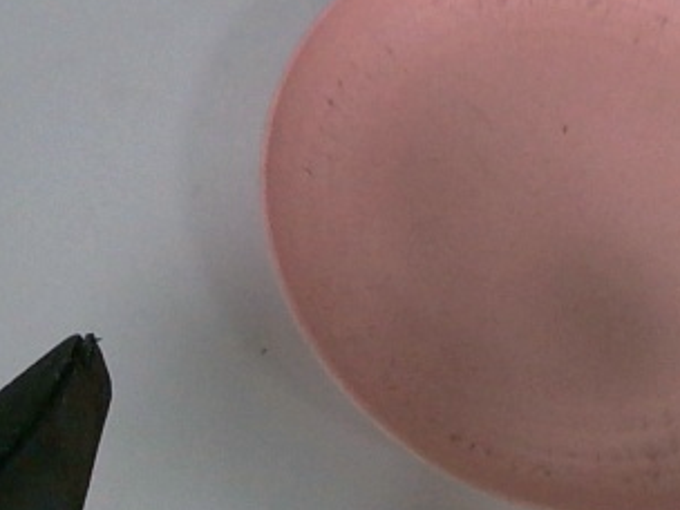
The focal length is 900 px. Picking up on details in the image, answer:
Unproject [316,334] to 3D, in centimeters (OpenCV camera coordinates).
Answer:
(-0.7, 2.4, 27.9)

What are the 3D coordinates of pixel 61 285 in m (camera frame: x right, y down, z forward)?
(-0.096, 0.010, 0.313)

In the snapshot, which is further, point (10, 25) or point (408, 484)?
point (10, 25)

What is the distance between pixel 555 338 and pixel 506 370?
0.022m

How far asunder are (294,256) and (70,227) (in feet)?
0.288

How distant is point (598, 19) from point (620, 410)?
158mm

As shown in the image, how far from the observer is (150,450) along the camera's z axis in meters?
0.293

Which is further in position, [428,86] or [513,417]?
[428,86]

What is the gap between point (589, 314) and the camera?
31.0 centimetres

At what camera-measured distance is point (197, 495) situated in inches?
11.34

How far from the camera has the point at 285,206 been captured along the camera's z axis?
11.70 inches

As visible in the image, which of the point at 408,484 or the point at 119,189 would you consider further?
the point at 119,189

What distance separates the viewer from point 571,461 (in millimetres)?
285

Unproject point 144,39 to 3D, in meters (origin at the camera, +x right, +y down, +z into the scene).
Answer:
(-0.078, -0.087, 0.354)

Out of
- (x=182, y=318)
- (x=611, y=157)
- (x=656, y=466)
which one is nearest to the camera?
(x=656, y=466)

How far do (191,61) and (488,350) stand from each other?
16.1 centimetres

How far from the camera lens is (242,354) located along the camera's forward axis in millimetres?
306

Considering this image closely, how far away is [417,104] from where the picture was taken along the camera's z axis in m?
0.334

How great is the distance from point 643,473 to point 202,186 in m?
0.178

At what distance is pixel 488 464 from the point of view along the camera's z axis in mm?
277

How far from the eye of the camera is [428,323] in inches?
11.91

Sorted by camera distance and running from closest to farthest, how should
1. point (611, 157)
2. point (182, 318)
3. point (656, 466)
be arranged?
point (656, 466) < point (182, 318) < point (611, 157)

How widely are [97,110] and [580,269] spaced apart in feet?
0.622
